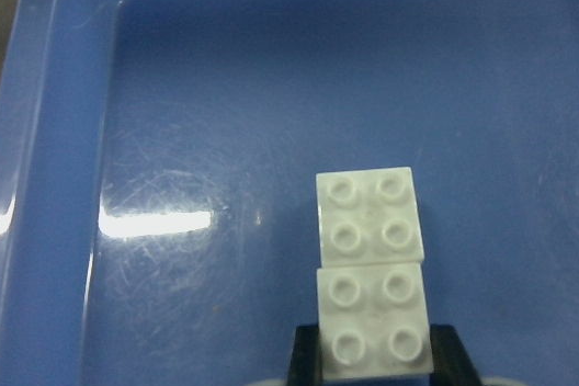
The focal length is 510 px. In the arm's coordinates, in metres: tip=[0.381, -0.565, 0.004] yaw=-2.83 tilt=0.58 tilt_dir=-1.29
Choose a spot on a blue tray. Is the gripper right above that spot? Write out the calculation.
Blue tray: at (50, 128)
Going straight down, the gripper lands at: (376, 360)
Offset right in the picture ≈ -0.111 m
Offset up in the picture ≈ 0.075 m
Picture right, in the arm's axes = (cos(yaw), sin(yaw)) = (cos(-2.83), sin(-2.83)) = (-0.952, -0.307)
Picture up, in the arm's axes = (-sin(yaw), cos(yaw)) = (0.307, -0.952)
Move = offset right × picture right + offset up × picture up = -0.111 × (-0.952, -0.307) + 0.075 × (0.307, -0.952) = (0.129, -0.037) m
New position = tip + move = (0.381, -0.565) + (0.129, -0.037) = (0.510, -0.602) m
Length of the move = √(0.129² + (-0.037)²) = 0.134 m
Lined up (within 0.02 m)? 0.134 ≥ 0.02, so no
